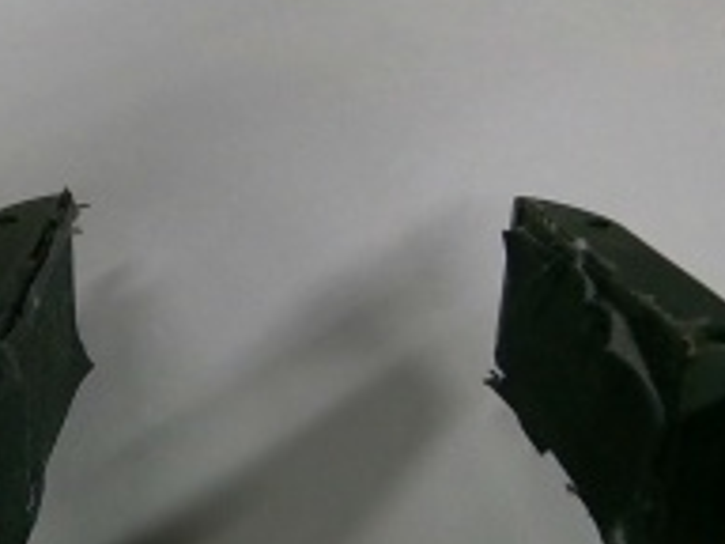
The distance between the lens and the spot at (311, 459) is 4.4 inches.
As for the spot at (319, 455) and the spot at (598, 255), the farther away is the spot at (319, 455).
The image puts the spot at (292, 58) at a depth of 5.3 inches.
Out of the spot at (617, 62) and the spot at (334, 315), closest to the camera is the spot at (334, 315).
The range from the camera to the spot at (488, 156) is 5.5 inches.
The direct distance between the spot at (292, 58) and the spot at (488, 156) works out to 1.4 inches.
Straight-line distance, the spot at (617, 62) to the spot at (319, 455): 3.7 inches.
